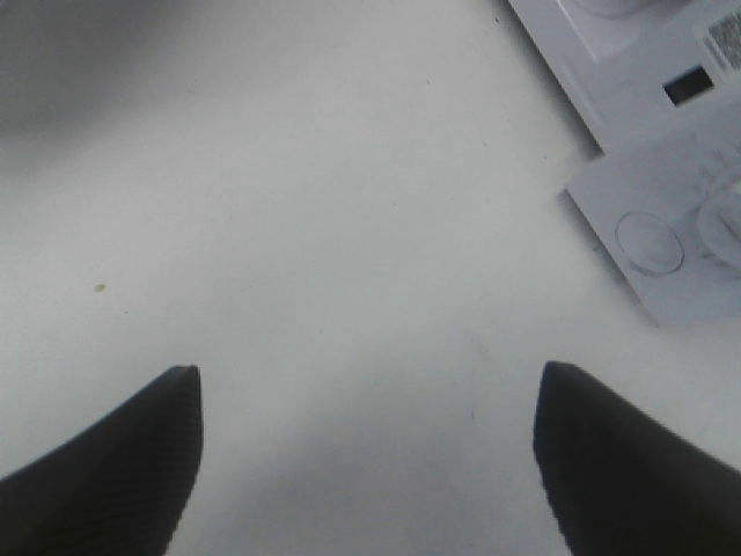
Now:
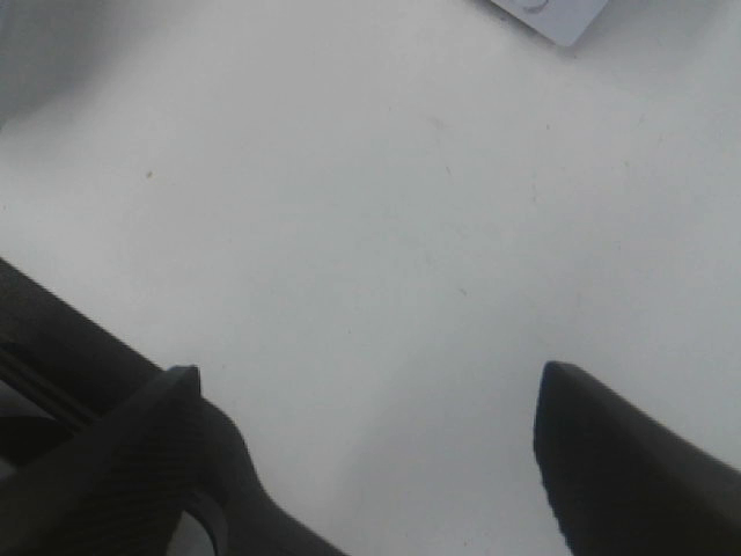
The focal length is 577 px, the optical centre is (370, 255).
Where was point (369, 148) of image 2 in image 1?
[393, 344]
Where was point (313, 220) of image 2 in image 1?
[290, 416]
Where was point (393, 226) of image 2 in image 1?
[386, 457]
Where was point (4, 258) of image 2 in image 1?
out of view
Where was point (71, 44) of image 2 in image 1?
[76, 73]
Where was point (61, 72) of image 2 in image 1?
[48, 104]
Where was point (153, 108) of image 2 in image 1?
[147, 195]
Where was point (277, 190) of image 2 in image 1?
[261, 359]
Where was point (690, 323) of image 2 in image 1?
out of view
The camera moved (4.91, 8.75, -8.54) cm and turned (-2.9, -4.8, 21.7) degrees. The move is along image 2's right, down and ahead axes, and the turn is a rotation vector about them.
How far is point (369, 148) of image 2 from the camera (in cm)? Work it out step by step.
Same point in image 1: (393, 344)
Lens distortion: small
With the camera's turn undone = (393, 344) rotated by (2.9, 4.8, -21.7) degrees = (466, 292)
Disparity in y = 292 - 148 = 144 px
Pixels from centre = 292 - 255 = 37 px
Depth = (focal length × move down - pixels from centre × move ahead) / disparity = (577 × 8.75 - 37 × (-8.54)) / 144 = (5048.75 - (-315.98)) / 144 = 5364.73 / 144 = 37.3 cm
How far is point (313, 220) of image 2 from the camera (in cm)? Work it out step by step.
Same point in image 1: (290, 416)
Lens distortion: small
With the camera's turn undone = (290, 416) rotated by (2.9, 4.8, -21.7) degrees = (397, 394)
Disparity in y = 394 - 220 = 174 px
Pixels from centre = 394 - 255 = 139 px
Depth = (focal length × move down - pixels from centre × move ahead) / disparity = (577 × 8.75 - 139 × (-8.54)) / 174 = (5048.75 - (-1187.06)) / 174 = 6235.81 / 174 = 35.8 cm
